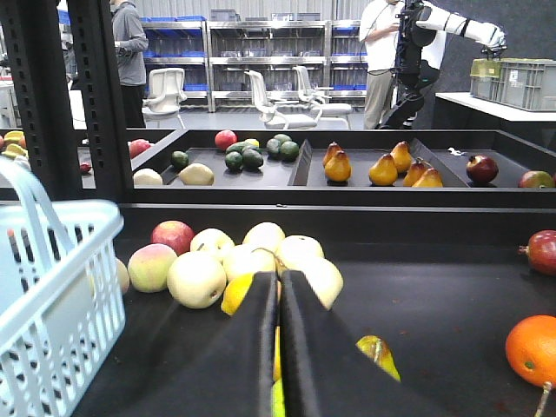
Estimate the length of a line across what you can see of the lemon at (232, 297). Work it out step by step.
Actual size ≈ 5.7 cm
Opposite edges: (225, 312), (244, 274)
Size in pixels = sqrt((244 - 225)^2 + (312 - 274)^2) = 42 px
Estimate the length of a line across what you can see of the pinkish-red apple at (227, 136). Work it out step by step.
Actual size ≈ 8.3 cm
Opposite edges: (215, 145), (234, 132)
Size in pixels = sqrt((234 - 215)^2 + (145 - 132)^2) = 23 px
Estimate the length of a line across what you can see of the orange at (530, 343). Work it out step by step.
Actual size ≈ 7.2 cm
Opposite edges: (530, 316), (530, 382)
Size in pixels = 382 - 316 = 66 px
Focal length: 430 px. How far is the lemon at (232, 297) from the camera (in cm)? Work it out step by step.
Distance = focal length * actual size / size in pixels = 430 * 5.7 / 42 = 58.4 cm
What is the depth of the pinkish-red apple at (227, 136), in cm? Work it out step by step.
Distance = focal length * actual size / size in pixels = 430 * 8.3 / 23 = 155.2 cm
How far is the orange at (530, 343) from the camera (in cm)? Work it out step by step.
Distance = focal length * actual size / size in pixels = 430 * 7.2 / 66 = 46.9 cm
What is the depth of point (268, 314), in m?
0.091
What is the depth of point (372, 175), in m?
1.185
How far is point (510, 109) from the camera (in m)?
2.173
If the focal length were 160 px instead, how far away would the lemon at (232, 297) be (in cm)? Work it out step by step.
Distance = focal length * actual size / size in pixels = 160 * 5.7 / 42 = 21.7 cm
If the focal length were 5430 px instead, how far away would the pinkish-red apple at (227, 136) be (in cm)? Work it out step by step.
Distance = focal length * actual size / size in pixels = 5430 * 8.3 / 23 = 1959.5 cm
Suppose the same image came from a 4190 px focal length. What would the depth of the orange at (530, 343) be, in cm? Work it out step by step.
Distance = focal length * actual size / size in pixels = 4190 * 7.2 / 66 = 457.1 cm
